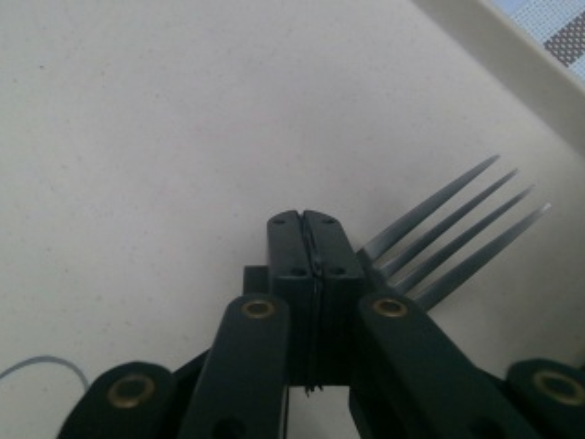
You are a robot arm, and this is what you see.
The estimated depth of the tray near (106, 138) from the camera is 123 millimeters.
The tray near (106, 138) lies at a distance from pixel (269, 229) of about 66 millimeters.
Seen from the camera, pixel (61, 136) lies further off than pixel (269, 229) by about 25 millimeters.
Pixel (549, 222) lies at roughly 123 millimeters from the camera.
